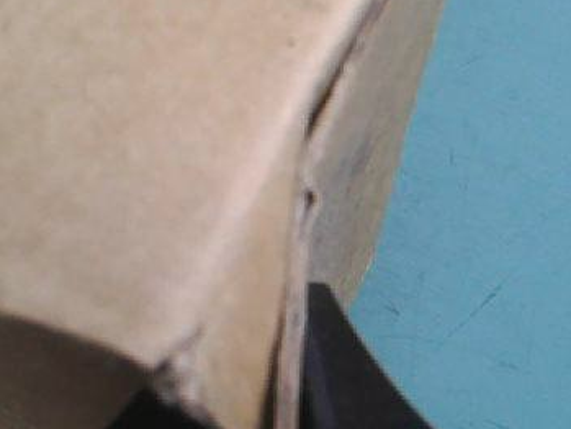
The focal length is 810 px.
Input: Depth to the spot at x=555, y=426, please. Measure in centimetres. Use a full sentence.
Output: From the lens, the spot at x=555, y=426 is about 29.8 cm away.
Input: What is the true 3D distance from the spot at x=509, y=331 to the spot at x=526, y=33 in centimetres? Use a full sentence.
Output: Going straight from the spot at x=509, y=331 to the spot at x=526, y=33 covers 12.3 cm.
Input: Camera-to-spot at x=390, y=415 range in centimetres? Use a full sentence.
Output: From the look of it, the spot at x=390, y=415 is 8.7 cm from the camera.
